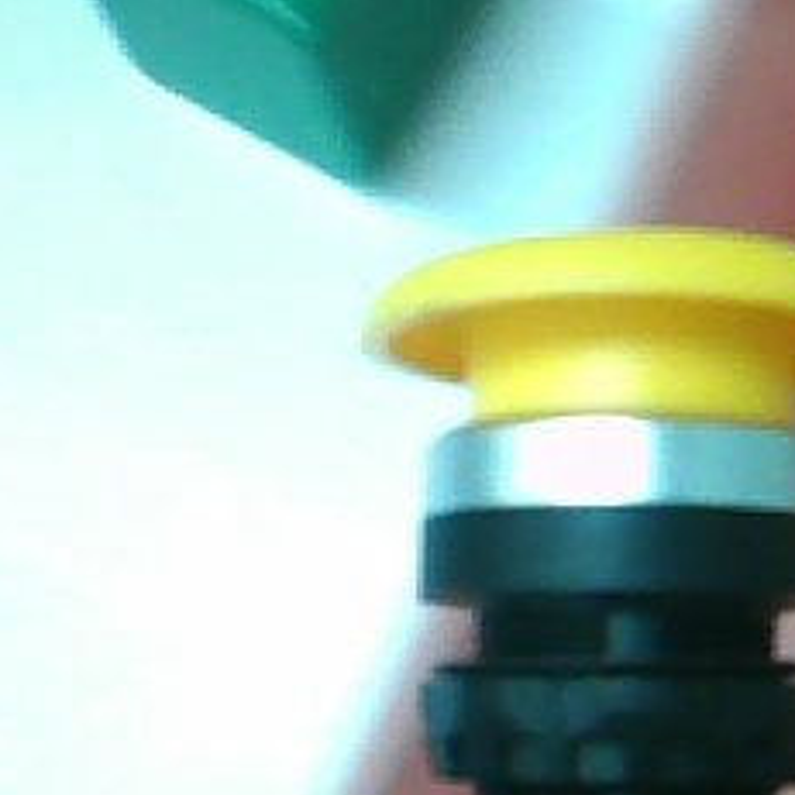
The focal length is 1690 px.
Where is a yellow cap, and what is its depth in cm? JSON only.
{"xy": [641, 321], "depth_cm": 10.6}
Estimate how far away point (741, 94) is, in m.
0.203
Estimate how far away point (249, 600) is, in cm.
28.2
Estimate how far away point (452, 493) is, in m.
0.109
